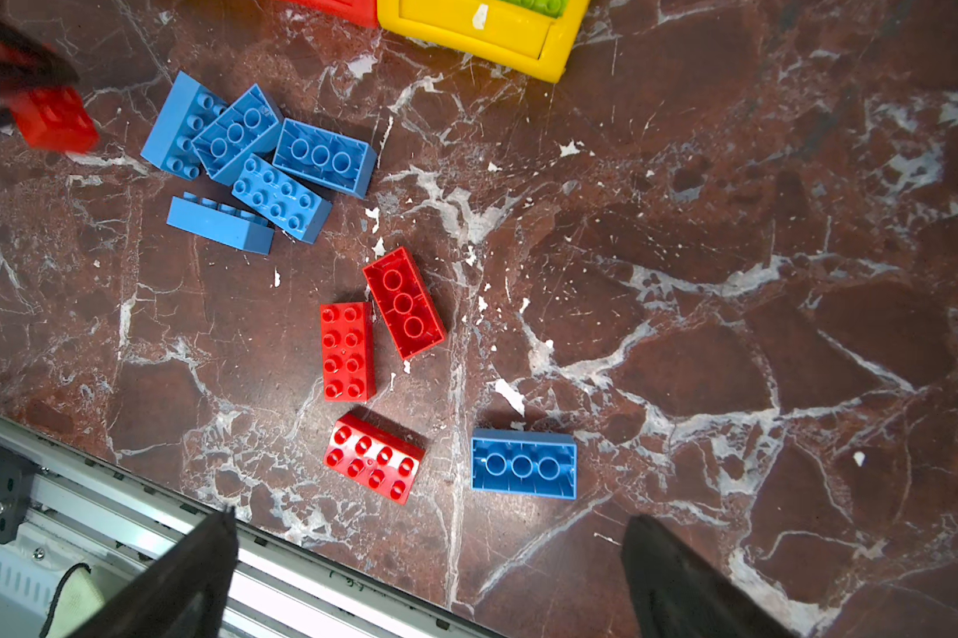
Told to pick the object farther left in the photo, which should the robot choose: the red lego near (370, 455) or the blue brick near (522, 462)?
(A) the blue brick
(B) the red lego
(B)
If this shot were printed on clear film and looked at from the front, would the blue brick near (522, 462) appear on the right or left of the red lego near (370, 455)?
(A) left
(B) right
(B)
